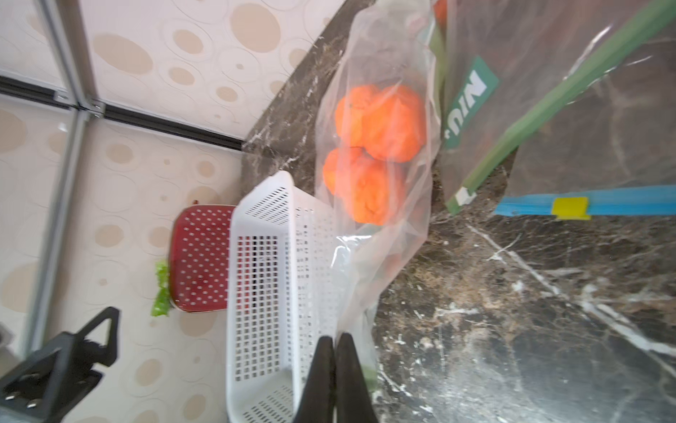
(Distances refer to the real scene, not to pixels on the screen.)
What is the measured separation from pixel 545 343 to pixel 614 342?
38mm

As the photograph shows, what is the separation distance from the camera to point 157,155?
740mm

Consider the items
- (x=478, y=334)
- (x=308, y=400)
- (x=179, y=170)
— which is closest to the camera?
(x=308, y=400)

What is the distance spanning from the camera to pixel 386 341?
30.1 cm

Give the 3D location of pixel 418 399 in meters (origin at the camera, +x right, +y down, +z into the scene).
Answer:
(0.086, 0.189, 0.263)

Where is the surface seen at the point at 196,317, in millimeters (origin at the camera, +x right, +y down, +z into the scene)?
(-423, 295, 717)

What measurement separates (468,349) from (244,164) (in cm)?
76.8

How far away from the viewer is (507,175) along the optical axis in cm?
21.4

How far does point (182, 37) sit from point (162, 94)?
0.693ft

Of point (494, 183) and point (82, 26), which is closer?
point (494, 183)

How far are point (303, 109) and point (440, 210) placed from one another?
37.4 centimetres

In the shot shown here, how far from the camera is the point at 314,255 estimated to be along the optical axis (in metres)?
0.32

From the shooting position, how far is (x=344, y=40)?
1.375 ft

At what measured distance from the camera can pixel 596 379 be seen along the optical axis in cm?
16.5

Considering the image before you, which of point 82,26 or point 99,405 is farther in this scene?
point 99,405

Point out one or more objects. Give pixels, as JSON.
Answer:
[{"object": "zip-top bag", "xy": [399, 226]}]

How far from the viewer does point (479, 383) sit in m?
0.22

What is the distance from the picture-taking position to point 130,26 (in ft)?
1.60
